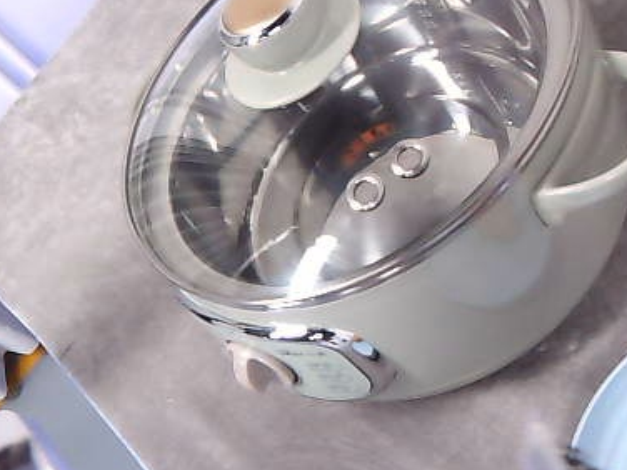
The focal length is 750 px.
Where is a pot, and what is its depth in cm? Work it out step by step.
Position in the image: (379, 264)
Endpoints: (192, 311), (582, 5)
Apparent size = sqrt((582 - 192)**2 + (311 - 5)**2) = 496 px
Real size ~ 21.9 cm
Distance from the camera = focal length * real size / apparent size = 750 * 21.9 / 496 = 33.1 cm
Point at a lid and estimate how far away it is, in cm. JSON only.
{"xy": [364, 85], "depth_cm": 46.6}
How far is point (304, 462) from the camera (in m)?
0.44
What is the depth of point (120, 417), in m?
0.53
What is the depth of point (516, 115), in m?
0.41
